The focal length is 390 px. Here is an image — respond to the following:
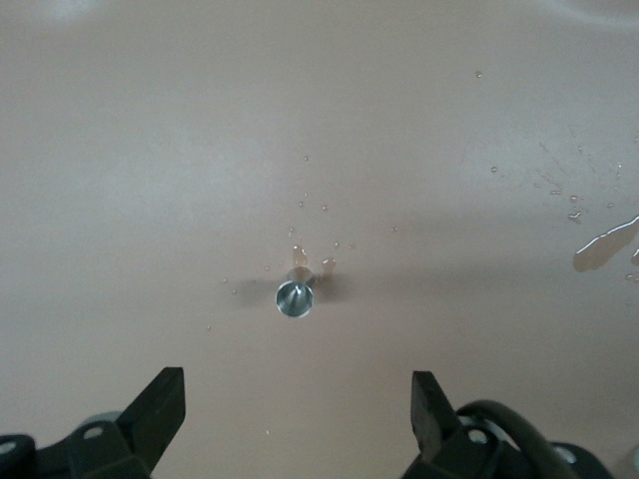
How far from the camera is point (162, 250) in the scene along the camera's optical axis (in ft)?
1.973

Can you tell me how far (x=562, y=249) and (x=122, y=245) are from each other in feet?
2.266

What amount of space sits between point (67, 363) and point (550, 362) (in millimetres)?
787

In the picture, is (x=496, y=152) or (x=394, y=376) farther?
(x=394, y=376)

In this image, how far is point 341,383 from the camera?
62.8 cm

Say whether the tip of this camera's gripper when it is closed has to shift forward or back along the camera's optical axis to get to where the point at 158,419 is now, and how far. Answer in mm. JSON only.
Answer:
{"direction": "back", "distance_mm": 35}

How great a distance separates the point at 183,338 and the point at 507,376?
531mm

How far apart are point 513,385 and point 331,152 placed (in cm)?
48.0

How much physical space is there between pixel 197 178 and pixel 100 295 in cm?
24.5

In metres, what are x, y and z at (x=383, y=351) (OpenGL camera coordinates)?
(0.099, -0.174, -0.623)

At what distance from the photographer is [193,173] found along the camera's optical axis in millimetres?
587

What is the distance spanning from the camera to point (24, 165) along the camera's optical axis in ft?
1.919

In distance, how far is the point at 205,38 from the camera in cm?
56.4

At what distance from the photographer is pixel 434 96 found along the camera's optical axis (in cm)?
57.6

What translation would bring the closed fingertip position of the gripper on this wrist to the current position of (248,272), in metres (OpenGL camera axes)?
(-0.106, 0.017, -0.442)

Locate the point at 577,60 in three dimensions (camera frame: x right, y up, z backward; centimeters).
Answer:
(38.0, 27.3, -57.1)

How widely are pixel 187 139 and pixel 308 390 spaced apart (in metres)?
0.439

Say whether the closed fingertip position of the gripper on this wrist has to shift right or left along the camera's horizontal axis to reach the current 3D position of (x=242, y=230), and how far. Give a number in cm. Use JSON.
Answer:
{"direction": "left", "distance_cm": 11.4}

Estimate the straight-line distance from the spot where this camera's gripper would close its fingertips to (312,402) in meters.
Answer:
0.508

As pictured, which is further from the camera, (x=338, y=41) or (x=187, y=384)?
(x=187, y=384)

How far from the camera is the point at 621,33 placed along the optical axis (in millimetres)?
566

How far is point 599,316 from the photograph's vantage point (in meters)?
0.619

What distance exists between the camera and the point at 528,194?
0.594 meters

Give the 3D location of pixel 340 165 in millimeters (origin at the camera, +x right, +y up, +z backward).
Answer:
(28, 119, -588)
